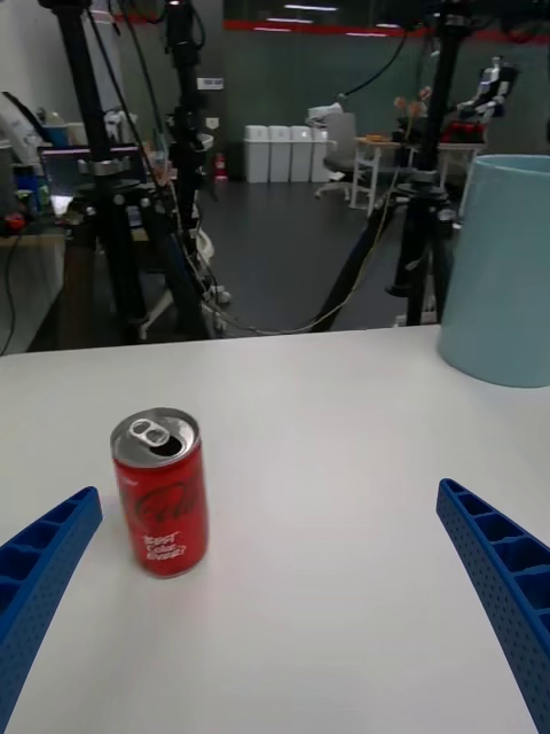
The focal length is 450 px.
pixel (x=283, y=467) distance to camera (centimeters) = 38.3
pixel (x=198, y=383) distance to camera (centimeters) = 49.6
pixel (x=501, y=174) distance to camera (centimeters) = 41.9
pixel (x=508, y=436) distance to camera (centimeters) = 42.3
